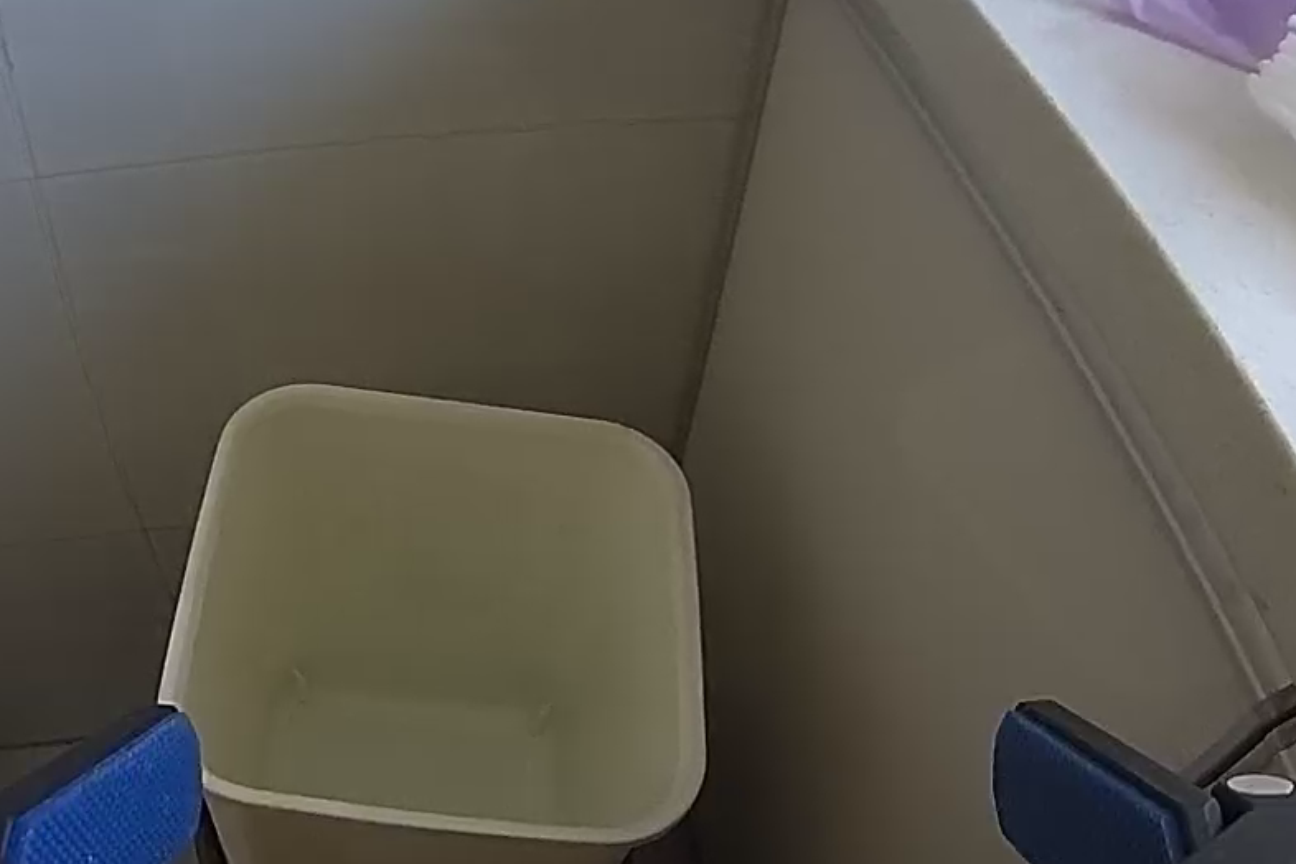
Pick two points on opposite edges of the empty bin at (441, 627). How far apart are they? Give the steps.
Real size ≈ 22.2 cm
Edge pixels: (166, 656), (705, 721)
Apparent size = √((705 − 166)² + (721 − 656)²) = 543 px
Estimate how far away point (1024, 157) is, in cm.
31.9
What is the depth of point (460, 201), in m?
0.577
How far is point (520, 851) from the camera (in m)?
0.452
